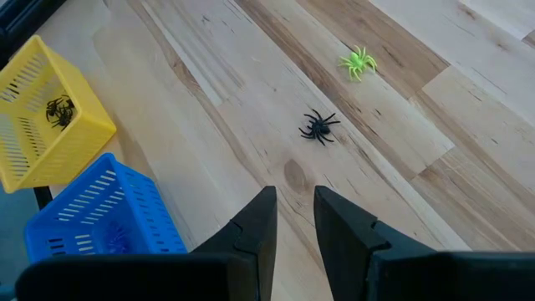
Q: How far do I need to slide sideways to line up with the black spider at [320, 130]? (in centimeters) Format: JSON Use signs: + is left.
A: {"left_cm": -3.1}
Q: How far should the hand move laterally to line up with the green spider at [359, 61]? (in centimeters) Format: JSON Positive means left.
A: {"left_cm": -6.6}
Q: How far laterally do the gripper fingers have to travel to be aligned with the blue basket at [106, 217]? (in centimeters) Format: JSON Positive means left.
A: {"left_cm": 18.6}
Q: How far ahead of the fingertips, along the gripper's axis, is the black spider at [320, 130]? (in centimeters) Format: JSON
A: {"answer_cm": 13.1}
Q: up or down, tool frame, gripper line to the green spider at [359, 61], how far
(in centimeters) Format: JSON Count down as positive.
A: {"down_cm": -4.5}
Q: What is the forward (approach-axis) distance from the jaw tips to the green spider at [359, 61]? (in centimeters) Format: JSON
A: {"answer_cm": 15.4}
